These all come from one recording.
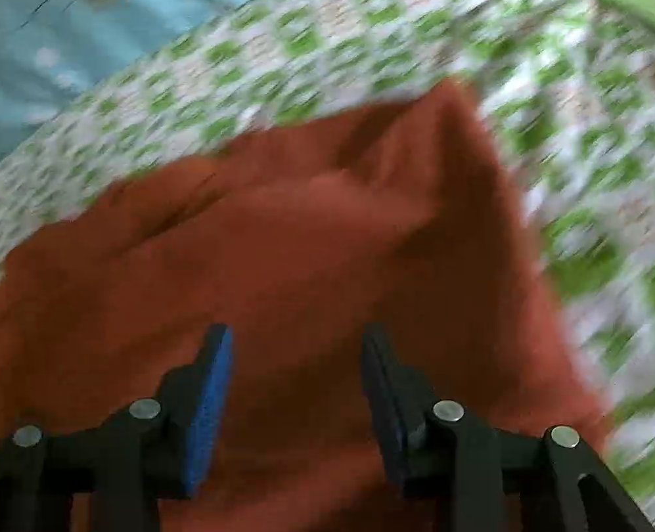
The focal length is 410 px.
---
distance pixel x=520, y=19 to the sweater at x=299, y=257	25.7 centimeters
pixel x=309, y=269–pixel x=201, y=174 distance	13.1 centimeters
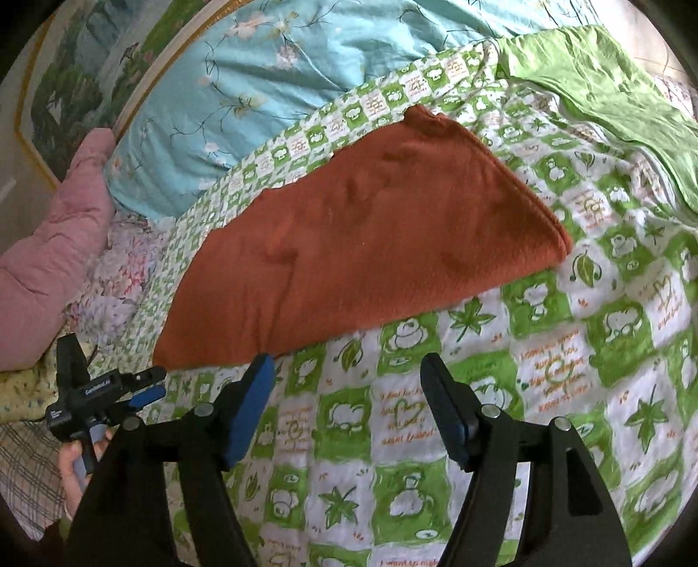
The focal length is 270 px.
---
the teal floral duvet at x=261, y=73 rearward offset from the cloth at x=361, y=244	15.2 centimeters
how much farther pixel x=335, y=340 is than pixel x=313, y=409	3.1 centimeters
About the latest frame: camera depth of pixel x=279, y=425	17.3 centimeters
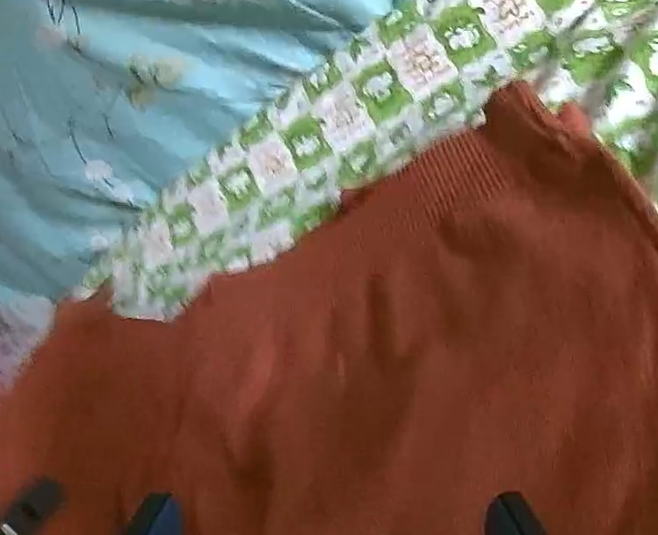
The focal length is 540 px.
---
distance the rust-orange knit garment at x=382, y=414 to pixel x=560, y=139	15.5 centimeters
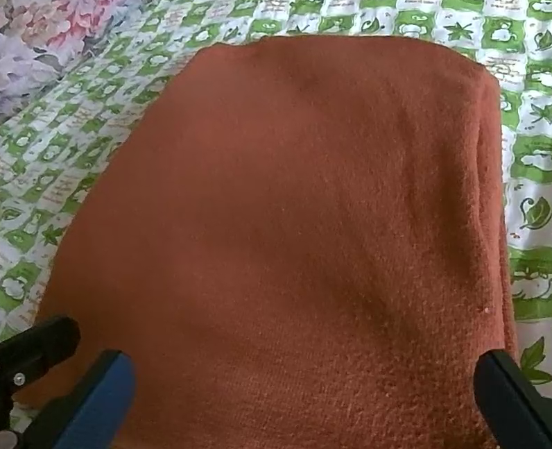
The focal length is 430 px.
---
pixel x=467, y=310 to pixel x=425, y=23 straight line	29.5 centimeters
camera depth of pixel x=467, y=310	14.0 centimeters
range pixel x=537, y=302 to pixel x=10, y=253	36.3 centimeters
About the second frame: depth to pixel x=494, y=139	22.6 centimeters
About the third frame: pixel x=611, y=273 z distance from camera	18.4 centimeters
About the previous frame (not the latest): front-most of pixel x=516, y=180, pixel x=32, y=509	pixel x=32, y=509
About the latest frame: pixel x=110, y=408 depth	9.2 centimeters
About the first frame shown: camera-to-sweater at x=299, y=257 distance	22.2 centimeters
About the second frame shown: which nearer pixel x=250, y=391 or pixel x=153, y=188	pixel x=250, y=391
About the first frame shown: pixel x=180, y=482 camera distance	6.4 centimeters
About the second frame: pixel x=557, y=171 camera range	16.0 centimeters
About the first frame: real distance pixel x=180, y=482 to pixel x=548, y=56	30.5 centimeters
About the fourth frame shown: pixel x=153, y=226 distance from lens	20.6 centimeters
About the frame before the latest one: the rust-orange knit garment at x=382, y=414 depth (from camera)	24.1 centimeters
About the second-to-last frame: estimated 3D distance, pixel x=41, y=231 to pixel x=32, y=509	51.8 centimeters
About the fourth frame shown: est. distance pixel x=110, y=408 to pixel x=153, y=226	12.3 centimeters
